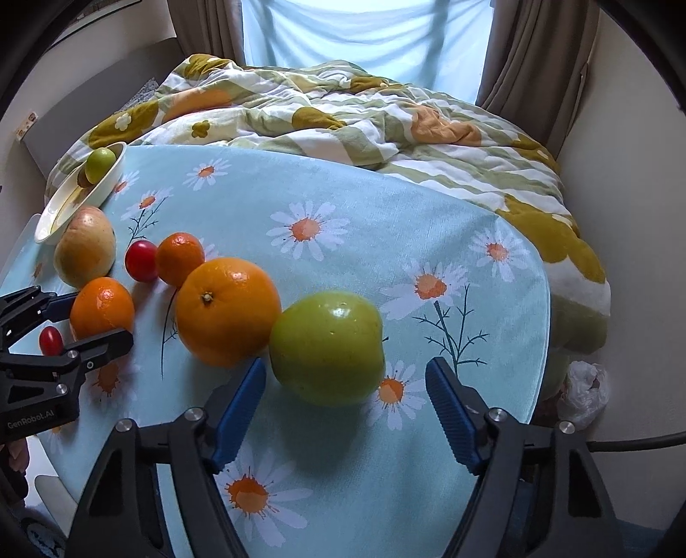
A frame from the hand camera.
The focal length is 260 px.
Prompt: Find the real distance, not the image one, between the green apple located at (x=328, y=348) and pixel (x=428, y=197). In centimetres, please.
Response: Around 17.3 cm.

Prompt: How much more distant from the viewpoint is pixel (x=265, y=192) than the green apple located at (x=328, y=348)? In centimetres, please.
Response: Around 11.1 cm.

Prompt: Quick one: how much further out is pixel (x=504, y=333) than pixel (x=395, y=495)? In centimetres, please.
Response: Around 4.1 cm.

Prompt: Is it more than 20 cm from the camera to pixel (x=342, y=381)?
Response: No.

